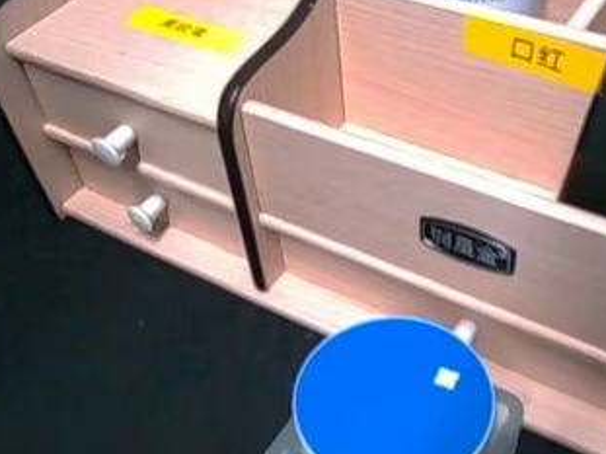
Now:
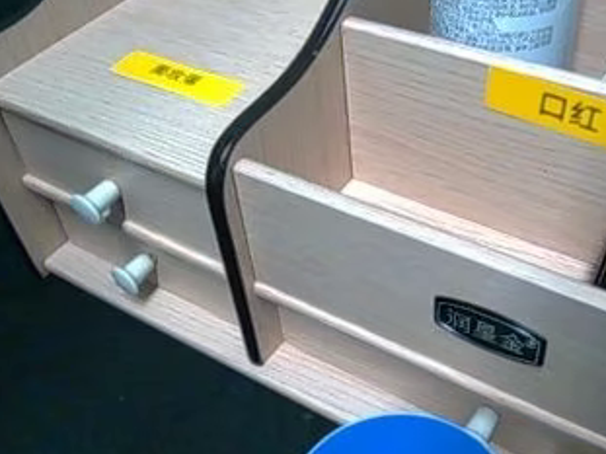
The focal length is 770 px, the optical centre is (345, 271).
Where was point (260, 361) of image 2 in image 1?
[265, 288]
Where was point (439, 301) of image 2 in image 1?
[424, 220]
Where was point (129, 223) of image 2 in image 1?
[144, 164]
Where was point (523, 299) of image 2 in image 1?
[496, 215]
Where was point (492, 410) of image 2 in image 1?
[471, 320]
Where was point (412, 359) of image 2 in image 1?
[401, 276]
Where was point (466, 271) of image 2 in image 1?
[447, 193]
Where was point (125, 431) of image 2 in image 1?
[145, 352]
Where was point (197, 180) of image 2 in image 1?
[208, 120]
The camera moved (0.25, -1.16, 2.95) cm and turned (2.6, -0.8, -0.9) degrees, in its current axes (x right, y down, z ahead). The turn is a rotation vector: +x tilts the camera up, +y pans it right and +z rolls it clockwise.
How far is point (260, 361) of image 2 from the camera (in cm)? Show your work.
Match in image 1: (265, 288)
Lens distortion: small
Without the rotation = (265, 288) rotated by (-2.6, 0.8, 0.9) degrees = (275, 322)
Parallax in y = 322 - 361 = -39 px
Pixels from centre = 322 - 271 = 51 px
Depth = (focal length · move down - pixels from centre · move ahead) / parallax = (770 · (-1.16) - 51 · 2.95) / (-39) = (-893.2 - 150.45) / (-39) = -1043.65 / (-39) = 26.8 cm
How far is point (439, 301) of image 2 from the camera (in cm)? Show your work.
Match in image 1: (424, 220)
Lens distortion: small
Without the rotation = (424, 220) rotated by (-2.6, 0.8, 0.9) degrees = (435, 256)
Parallax in y = 256 - 301 = -45 px
Pixels from centre = 256 - 271 = -15 px
Depth = (focal length · move down - pixels from centre · move ahead) / parallax = (770 · (-1.16) - (-15) · 2.95) / (-45) = (-893.2 - (-44.25)) / (-45) = -848.95 / (-45) = 18.9 cm
